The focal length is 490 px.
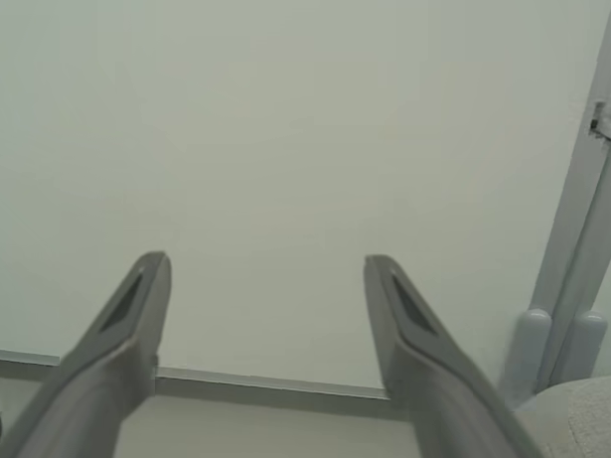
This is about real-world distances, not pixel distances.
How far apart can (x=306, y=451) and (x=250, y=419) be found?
0.307 feet

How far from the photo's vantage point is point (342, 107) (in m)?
0.52

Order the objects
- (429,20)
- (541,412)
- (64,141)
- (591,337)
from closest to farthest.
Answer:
(541,412), (429,20), (64,141), (591,337)

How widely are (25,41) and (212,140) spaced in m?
0.23

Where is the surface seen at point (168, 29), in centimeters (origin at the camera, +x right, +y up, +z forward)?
(-14.2, 20.8, 49.0)

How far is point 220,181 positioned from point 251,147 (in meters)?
0.06

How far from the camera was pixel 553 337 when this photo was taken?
0.62 meters

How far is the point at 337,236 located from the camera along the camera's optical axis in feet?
1.92

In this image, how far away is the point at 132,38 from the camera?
1.621 ft

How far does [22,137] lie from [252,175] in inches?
11.04

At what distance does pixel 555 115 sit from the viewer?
1.711 ft

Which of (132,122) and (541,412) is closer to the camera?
(541,412)

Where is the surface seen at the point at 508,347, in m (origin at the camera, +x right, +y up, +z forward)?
(0.252, -0.148, 0.637)

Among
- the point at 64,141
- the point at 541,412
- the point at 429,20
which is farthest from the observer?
the point at 64,141

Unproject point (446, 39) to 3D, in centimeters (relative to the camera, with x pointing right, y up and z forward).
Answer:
(13.8, 18.7, 49.2)

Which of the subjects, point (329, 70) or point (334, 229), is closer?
point (329, 70)

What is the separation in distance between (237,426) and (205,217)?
0.31 m

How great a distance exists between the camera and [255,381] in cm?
68.4

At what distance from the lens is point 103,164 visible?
553 mm

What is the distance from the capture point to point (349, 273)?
60.5cm

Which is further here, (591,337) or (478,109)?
(591,337)

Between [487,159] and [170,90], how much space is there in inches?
13.78

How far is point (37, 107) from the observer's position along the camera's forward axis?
52.7 cm
